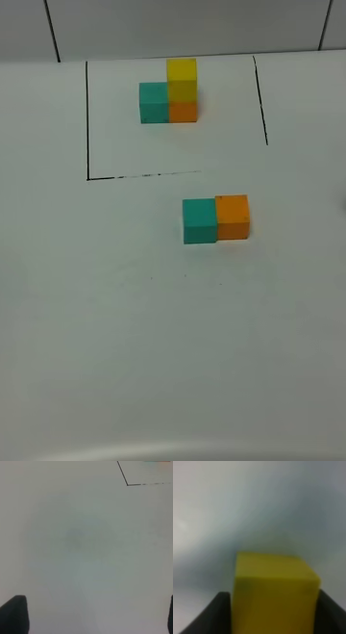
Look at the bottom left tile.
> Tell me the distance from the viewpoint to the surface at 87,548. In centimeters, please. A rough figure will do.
37 cm from the camera.
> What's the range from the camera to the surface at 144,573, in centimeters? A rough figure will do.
Its depth is about 35 cm.
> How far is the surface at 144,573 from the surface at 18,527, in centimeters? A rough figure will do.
About 29 cm, straight-line.
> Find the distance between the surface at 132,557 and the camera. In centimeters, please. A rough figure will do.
About 37 cm from the camera.
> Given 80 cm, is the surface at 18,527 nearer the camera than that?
yes
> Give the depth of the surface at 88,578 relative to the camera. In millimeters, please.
About 339 mm from the camera.
